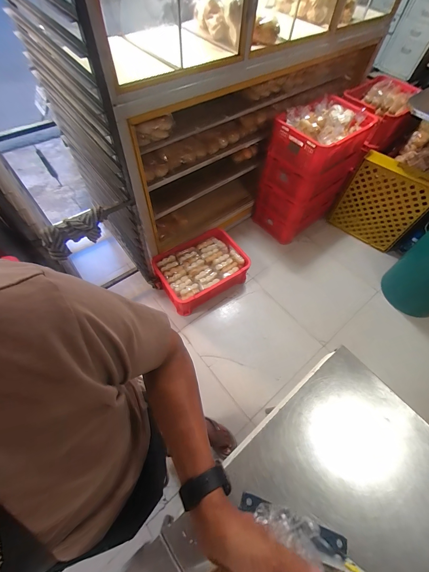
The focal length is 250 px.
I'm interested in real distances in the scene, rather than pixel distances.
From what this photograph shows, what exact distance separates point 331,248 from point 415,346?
2.591 ft

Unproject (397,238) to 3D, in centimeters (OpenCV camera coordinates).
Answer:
(122.3, -31.9, 167.6)

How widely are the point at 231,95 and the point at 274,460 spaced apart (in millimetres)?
1326

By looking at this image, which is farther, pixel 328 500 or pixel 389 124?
pixel 389 124

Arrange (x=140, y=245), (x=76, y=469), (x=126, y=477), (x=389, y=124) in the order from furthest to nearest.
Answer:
1. (x=389, y=124)
2. (x=140, y=245)
3. (x=126, y=477)
4. (x=76, y=469)

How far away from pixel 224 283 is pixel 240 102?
0.893 meters

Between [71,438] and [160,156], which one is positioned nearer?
[71,438]

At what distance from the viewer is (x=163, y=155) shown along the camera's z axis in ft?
3.996

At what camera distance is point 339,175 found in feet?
5.121

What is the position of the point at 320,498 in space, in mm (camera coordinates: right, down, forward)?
(226, 453, 532)

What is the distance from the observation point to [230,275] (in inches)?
57.12

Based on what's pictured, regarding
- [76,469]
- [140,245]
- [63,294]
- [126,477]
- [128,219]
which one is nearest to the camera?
[63,294]

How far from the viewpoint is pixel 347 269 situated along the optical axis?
1.720m

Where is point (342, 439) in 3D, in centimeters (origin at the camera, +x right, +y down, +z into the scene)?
(30.7, 36.7, 59.9)

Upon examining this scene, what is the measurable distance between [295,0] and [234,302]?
1608mm

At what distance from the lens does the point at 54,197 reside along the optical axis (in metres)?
2.176

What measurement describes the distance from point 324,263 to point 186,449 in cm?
170.9

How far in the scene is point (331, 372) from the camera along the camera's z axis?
0.664 metres

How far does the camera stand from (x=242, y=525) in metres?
0.267

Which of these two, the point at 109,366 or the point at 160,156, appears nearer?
the point at 109,366

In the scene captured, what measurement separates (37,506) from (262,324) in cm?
136.9

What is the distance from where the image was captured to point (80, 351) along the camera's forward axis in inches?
7.33

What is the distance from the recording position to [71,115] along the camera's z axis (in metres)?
1.025
